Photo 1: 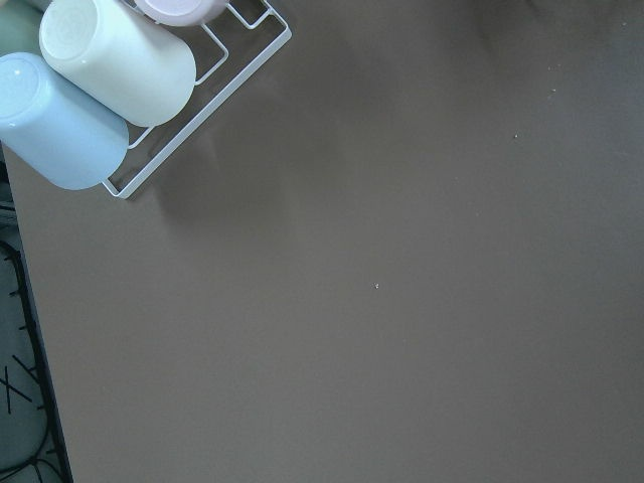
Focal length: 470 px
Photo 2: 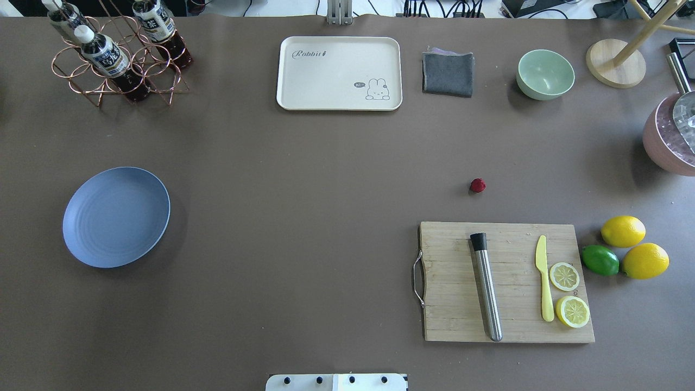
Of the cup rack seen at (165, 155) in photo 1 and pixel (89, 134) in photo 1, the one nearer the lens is pixel (89, 134) in photo 1.
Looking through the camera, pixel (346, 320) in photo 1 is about 16.1 in away.
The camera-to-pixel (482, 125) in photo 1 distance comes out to 15.6 in.
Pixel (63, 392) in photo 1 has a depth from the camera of 17.8 in.
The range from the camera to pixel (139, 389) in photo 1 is 17.3 in.
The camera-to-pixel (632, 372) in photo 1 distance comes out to 14.4 in.
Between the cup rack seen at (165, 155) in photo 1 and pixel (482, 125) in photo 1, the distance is 11.4 in.
